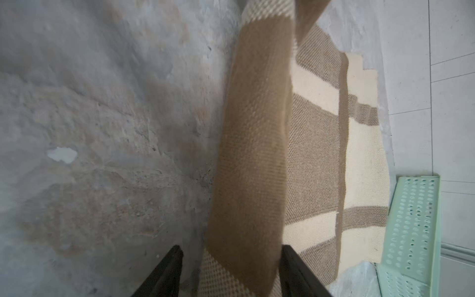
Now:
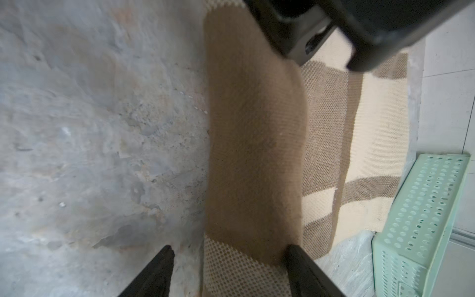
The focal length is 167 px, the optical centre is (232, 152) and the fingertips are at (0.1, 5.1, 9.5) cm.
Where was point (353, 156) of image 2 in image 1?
[348, 184]
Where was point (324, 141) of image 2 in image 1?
[325, 168]
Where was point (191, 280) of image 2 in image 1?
out of view
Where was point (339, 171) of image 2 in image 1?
[338, 196]
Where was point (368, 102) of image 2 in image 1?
[354, 140]
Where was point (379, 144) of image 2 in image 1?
[366, 177]
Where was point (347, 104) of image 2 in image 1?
[339, 140]
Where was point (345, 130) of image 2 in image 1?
[340, 161]
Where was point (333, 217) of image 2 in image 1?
[337, 241]
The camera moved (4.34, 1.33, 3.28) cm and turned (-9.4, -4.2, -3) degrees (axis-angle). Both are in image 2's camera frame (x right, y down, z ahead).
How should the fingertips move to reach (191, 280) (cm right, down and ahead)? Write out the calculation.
Same point in image 1: out of view, so can't triangulate
Depth ≈ 12.2 cm
Right of the camera ≈ -3.0 cm
Down from the camera ≈ 8.7 cm
From the fingertips = (right, down, depth) - fingertips = (-3.0, 8.7, 12.2) - (0.1, 5.1, 9.5) = (-3.1, 3.6, 2.7) cm
If I closed now, would that point be between the fingertips? no
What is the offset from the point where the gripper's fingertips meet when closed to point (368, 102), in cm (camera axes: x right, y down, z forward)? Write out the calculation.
Same point in image 1: (354, 140)
Lens distortion: small, but non-square pixels can throw off triangulation
Depth ≈ 20.1 cm
Right of the camera ≈ 16.4 cm
Down from the camera ≈ -5.7 cm
From the fingertips = (right, down, depth) - fingertips = (16.4, -5.7, 20.1) - (0.1, 5.1, 9.5) = (16.3, -10.8, 10.6) cm
If I closed now, would that point be between the fingertips? no
